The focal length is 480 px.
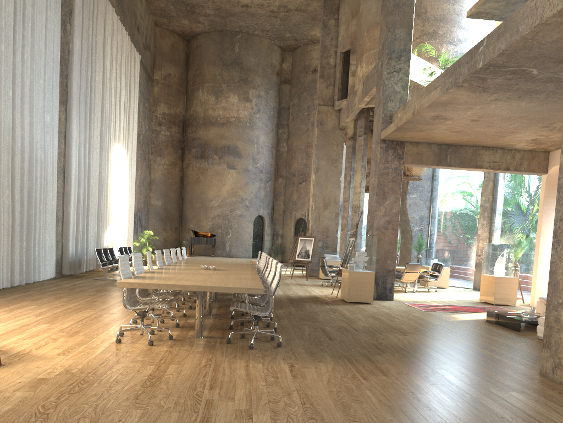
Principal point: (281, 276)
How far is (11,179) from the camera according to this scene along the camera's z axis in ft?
31.9

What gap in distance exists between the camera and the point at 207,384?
4274mm

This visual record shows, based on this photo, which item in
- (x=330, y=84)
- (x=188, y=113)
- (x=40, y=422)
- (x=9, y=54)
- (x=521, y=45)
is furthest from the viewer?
(x=188, y=113)

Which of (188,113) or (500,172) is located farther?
(188,113)

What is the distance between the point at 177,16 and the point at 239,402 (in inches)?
927

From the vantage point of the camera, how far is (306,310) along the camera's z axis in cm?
932

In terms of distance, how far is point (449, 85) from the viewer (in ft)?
25.3

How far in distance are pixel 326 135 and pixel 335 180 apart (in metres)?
1.72

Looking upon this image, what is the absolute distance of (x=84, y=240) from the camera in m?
14.1

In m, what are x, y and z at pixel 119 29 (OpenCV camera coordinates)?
(-5.65, -8.59, 16.81)

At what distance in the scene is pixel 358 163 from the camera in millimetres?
17728

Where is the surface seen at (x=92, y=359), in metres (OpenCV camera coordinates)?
(-1.90, 0.83, 4.87)

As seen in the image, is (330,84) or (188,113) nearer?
(330,84)

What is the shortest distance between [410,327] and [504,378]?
9.57ft

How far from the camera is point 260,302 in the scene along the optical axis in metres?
6.80

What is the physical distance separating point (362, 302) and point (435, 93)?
4746 millimetres

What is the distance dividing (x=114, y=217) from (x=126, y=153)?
110 inches

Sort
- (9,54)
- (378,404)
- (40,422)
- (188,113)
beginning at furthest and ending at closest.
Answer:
(188,113)
(9,54)
(378,404)
(40,422)

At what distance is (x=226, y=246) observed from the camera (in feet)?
81.3

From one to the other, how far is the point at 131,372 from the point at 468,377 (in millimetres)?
3374

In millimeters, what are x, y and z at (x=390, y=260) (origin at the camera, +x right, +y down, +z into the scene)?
(2665, -394, 11798)

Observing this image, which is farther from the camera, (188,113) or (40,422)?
(188,113)

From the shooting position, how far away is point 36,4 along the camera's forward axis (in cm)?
1021
